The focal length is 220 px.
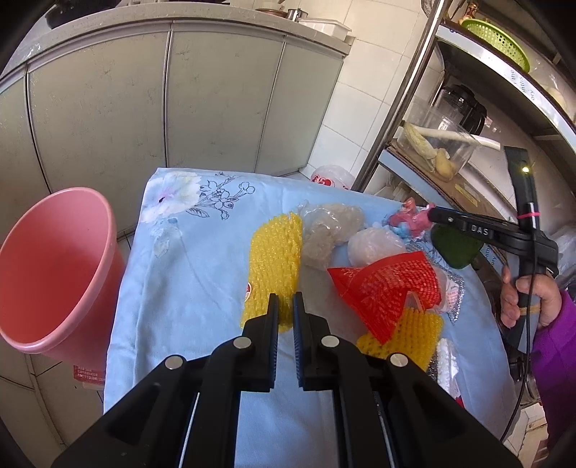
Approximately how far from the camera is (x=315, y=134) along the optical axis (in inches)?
40.61

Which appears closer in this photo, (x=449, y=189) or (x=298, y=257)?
(x=298, y=257)

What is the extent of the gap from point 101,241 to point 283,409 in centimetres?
31.2

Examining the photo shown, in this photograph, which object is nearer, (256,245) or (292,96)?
(256,245)

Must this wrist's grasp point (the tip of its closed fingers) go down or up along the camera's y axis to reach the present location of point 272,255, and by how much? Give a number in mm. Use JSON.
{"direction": "up", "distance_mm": 27}

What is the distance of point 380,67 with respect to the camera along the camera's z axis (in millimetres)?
652

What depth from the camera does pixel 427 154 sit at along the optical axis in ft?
1.608

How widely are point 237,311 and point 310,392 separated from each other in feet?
0.295

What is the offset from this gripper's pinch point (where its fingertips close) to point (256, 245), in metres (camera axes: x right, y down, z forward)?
(-0.022, -0.034, 0.033)

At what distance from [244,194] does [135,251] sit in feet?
0.448

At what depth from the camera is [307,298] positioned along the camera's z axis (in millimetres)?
201

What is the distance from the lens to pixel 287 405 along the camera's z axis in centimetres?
13.5

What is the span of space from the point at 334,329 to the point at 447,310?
0.120 meters

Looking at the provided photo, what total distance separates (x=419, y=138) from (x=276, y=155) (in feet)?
2.123

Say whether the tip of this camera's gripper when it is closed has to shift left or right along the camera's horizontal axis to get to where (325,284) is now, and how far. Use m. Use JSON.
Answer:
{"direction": "right", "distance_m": 0.038}

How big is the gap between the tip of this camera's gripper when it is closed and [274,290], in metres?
0.010

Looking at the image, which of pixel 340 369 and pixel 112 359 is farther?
pixel 112 359

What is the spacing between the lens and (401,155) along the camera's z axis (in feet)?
1.526

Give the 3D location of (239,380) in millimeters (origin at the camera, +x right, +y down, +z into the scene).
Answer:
(-16, 47, 65)

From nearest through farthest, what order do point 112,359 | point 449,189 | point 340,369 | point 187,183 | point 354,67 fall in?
point 340,369
point 112,359
point 187,183
point 449,189
point 354,67

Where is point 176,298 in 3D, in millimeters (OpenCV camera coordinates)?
(-92, 45, 166)

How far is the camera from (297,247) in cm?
14.2

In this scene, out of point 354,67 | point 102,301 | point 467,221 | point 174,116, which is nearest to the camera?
point 102,301

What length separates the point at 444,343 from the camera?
5.66 inches

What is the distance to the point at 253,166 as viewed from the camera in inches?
35.76

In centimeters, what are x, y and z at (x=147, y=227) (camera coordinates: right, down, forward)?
(-14.3, -1.7, 19.5)

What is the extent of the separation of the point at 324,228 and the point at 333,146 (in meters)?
0.951
